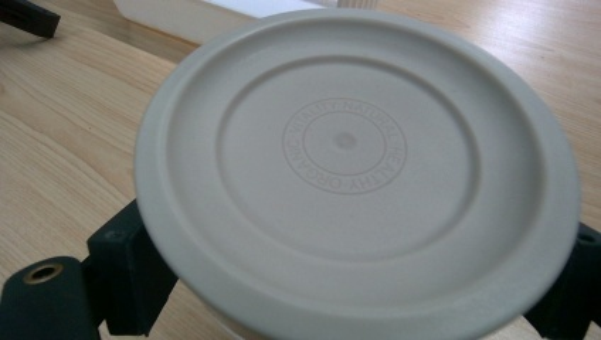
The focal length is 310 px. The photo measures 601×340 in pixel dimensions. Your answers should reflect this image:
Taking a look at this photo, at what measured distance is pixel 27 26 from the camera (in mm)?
254

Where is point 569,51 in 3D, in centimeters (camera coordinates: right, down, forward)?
(23.4, -10.3, 26.6)

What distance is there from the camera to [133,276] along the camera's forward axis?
6.9 centimetres

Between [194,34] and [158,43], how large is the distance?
4.9 cm

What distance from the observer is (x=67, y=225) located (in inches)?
6.66

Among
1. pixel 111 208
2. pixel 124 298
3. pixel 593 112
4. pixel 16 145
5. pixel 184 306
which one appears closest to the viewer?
pixel 124 298

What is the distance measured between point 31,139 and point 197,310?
6.67 inches

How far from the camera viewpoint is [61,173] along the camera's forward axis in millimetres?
189

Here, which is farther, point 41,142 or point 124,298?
point 41,142

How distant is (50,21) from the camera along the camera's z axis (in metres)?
0.26

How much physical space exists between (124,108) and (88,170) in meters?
0.06

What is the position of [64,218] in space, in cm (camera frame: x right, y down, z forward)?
(-13.2, 2.8, 17.1)

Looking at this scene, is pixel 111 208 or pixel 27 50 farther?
pixel 27 50

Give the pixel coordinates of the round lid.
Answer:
(355,176)

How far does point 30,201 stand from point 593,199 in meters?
0.33

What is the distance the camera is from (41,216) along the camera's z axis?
0.17 m

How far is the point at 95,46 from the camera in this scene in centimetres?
26.6

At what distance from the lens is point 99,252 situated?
6.6 centimetres
